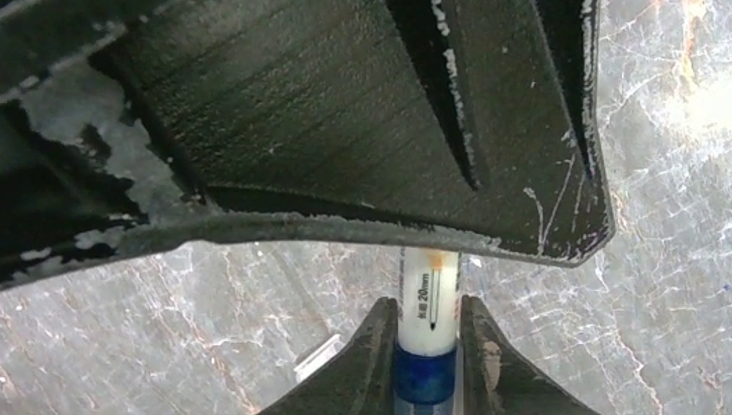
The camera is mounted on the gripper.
Check whether the distance from the camera to the surface at x=585, y=326 is below 6.1 inches. Reply YES or NO.
NO.
Say the depth of the surface at x=510, y=177. (in inches)
Roughly 4 inches.
What is the true 3D distance from the surface at x=557, y=153 to the surface at x=157, y=322? (in inches)
Around 15 inches.
The surface at x=642, y=238 further away than the surface at x=174, y=275? Reply YES or NO.
NO.
Is the surface at x=557, y=153 further back in the scene than the surface at x=157, y=322? Reply YES or NO.
NO.
Tell me how far into the scene the surface at x=555, y=91 sits, measured from the camera. (in inches)
4 inches, roughly.
